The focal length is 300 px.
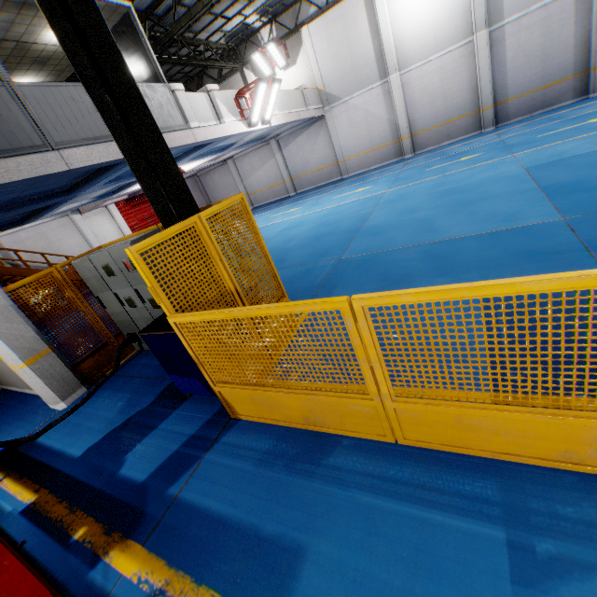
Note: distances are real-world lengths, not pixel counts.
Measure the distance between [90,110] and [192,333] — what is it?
679cm

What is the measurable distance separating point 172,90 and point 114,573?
411 inches

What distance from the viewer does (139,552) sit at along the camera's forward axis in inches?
102

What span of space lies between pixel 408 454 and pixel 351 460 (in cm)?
49

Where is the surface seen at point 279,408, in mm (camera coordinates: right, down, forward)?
(-201, 1151, 3135)

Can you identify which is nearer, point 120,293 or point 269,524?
point 269,524

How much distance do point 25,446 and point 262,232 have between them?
408 inches

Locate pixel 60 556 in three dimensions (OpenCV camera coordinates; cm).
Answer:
(-227, 246, 285)

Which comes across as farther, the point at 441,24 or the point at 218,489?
the point at 441,24

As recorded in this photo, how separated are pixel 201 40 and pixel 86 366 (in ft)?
58.2

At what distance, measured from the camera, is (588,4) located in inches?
471

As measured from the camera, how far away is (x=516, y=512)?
75.9 inches

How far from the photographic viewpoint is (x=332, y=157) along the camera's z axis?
19.2 metres

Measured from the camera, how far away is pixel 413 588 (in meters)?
1.80

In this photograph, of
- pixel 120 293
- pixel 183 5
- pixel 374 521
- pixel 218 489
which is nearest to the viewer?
pixel 374 521

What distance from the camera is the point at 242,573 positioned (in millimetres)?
2182

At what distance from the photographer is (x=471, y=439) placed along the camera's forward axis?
226 cm

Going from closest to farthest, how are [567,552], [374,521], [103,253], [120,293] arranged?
1. [567,552]
2. [374,521]
3. [103,253]
4. [120,293]

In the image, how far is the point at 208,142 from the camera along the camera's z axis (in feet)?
33.1

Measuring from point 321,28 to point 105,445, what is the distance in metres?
20.4

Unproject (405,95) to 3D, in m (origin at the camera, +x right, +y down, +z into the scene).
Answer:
(5.68, -10.80, 15.88)

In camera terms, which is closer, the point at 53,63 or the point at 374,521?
the point at 374,521

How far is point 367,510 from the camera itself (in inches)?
88.3
